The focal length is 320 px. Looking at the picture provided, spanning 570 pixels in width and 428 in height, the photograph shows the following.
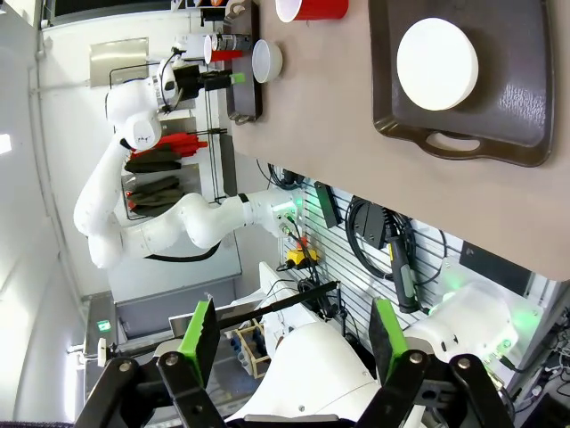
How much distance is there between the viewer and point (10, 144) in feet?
8.514

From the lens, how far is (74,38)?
3250 millimetres

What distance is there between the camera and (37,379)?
218.2 centimetres

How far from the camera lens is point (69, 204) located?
3771 millimetres

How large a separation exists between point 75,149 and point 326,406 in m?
4.534

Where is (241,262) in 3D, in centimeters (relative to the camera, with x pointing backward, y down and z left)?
(-455.8, 59.5, 62.6)

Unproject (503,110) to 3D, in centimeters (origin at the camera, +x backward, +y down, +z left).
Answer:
(-30.0, -12.9, -25.3)

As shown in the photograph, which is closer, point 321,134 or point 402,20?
point 402,20

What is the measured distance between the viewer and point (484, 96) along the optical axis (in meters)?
0.319

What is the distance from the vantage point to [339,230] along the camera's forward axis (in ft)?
3.079

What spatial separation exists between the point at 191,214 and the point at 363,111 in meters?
0.665

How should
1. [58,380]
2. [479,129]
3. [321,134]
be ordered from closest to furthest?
[479,129]
[321,134]
[58,380]

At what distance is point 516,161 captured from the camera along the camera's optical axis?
0.282 meters

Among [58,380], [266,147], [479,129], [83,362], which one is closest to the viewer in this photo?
[479,129]

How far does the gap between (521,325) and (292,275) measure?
0.865m

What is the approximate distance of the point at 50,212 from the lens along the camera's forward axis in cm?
355.6

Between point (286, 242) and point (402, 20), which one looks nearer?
point (402, 20)

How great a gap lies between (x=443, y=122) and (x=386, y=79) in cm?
12.2

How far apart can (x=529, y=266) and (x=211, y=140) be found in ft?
13.940

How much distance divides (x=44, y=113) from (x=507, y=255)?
4.908 m

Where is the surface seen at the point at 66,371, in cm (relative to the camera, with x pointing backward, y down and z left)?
(-277.3, 170.3, 248.4)

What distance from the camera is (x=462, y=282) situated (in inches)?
22.14

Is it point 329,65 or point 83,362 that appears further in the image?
point 83,362
